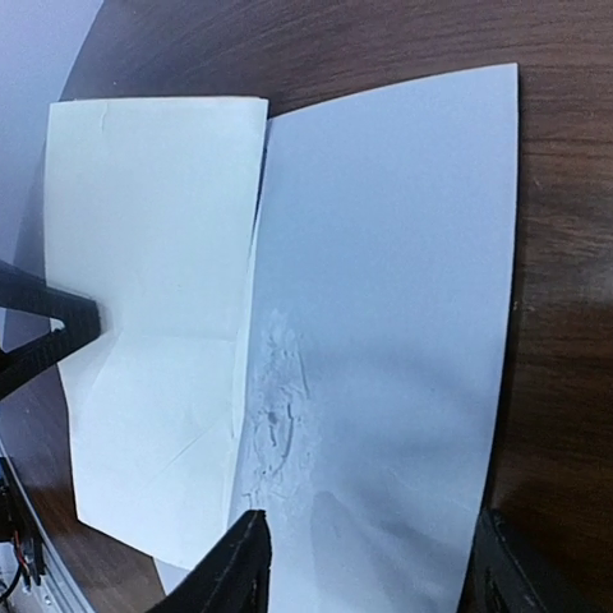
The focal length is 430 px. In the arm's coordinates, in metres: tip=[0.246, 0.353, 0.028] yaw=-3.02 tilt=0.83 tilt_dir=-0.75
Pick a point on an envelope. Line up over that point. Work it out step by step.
Envelope: pixel (385, 294)
Where the gripper would land: (406, 519)
Gap right in the picture: about -0.005 m
Gap up in the picture: about 0.061 m
Picture right, in the arm's axes = (cos(yaw), sin(yaw)) = (cos(-3.02), sin(-3.02)) = (-0.993, -0.121)
Picture up, in the arm's axes = (-sin(yaw), cos(yaw)) = (0.121, -0.993)
Move = gap right * picture right + gap up * picture up = -0.005 * (-0.993, -0.121) + 0.061 * (0.121, -0.993) = (0.012, -0.060) m
Goal = tip + move = (0.246, 0.353) + (0.012, -0.060) = (0.258, 0.293) m
Distance to move = sqrt(0.012^2 + (-0.060)^2) = 0.061 m
Lined up already (within 0.02 m)? 0.061 >= 0.02, so no
